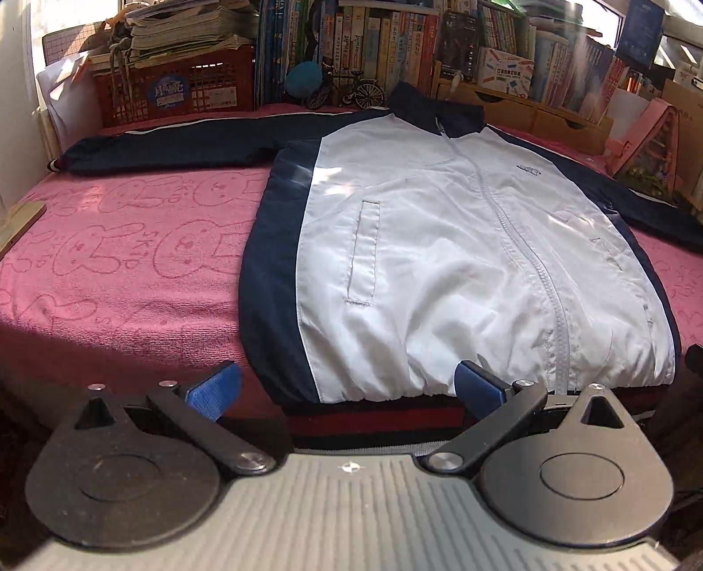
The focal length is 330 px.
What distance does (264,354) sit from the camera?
0.177 meters

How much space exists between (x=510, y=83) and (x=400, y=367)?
0.670 meters

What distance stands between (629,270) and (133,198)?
552 millimetres

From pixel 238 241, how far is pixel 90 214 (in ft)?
0.686

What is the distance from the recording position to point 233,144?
0.381 metres

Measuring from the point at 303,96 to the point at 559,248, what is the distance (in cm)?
50.9

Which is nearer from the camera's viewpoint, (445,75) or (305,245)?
(305,245)

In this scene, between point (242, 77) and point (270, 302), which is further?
point (242, 77)

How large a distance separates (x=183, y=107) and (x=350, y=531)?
713 mm

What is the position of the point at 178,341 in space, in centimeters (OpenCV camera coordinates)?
(-10.6, 3.5, 18.2)

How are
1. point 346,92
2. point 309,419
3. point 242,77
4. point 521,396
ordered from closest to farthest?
point 521,396, point 309,419, point 242,77, point 346,92

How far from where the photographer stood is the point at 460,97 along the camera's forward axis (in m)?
0.564

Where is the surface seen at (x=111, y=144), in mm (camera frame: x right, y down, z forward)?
(-390, -230, 397)

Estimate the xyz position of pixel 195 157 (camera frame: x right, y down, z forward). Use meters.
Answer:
(-0.192, -0.158, 0.355)

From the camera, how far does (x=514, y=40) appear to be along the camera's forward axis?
1.699ft

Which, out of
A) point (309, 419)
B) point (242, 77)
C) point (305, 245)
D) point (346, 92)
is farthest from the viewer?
point (346, 92)

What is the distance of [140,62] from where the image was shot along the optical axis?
0.397 metres

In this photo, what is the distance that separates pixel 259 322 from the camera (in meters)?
0.186

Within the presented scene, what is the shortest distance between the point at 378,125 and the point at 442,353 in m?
0.399

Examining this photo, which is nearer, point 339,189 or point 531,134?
point 339,189

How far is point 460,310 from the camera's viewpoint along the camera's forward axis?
7.83 inches

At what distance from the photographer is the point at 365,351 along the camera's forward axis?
0.174 m

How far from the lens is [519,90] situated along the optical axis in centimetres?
54.6
